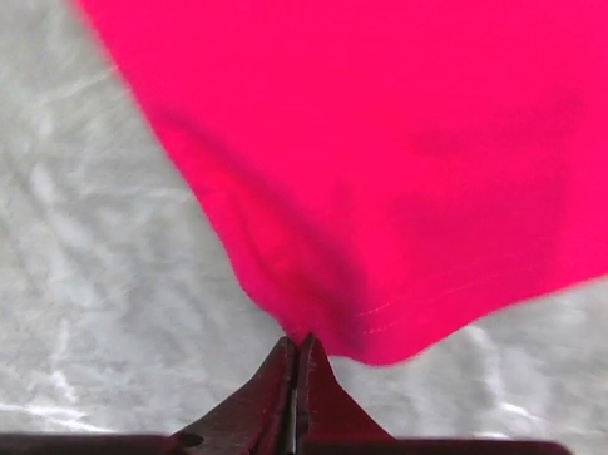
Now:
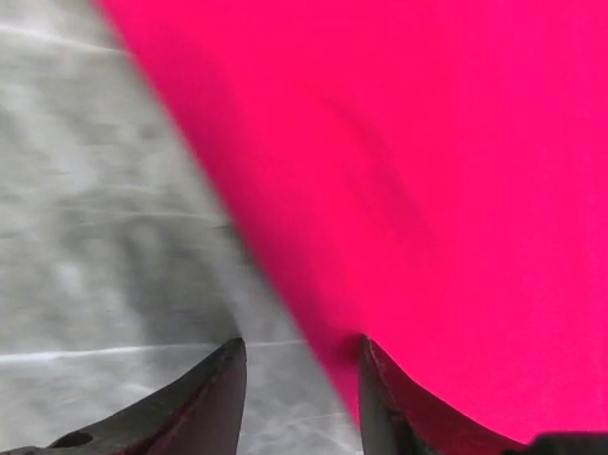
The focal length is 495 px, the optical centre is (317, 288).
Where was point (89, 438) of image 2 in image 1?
on the gripper
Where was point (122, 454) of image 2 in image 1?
on the gripper
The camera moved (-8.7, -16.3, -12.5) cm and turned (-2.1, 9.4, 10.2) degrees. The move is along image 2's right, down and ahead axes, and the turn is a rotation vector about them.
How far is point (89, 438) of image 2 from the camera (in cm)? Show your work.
Same point in image 1: it moves with the camera, so can't triangulate
Depth ≈ 7.5 cm
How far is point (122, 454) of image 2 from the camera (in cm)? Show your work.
Same point in image 1: it moves with the camera, so can't triangulate
Depth ≈ 6.4 cm
